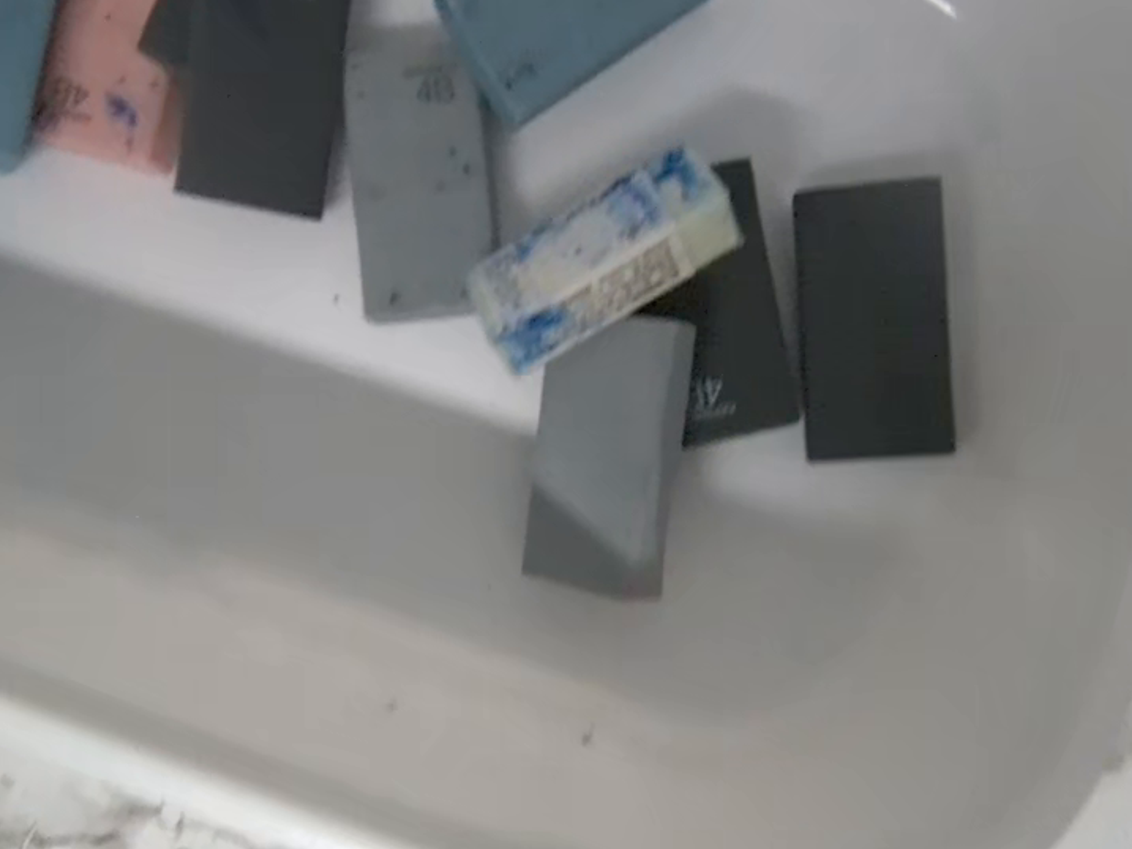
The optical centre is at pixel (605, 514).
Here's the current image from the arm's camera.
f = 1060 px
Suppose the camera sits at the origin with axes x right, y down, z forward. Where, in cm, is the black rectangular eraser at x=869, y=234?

(4.9, -4.0, 18.3)

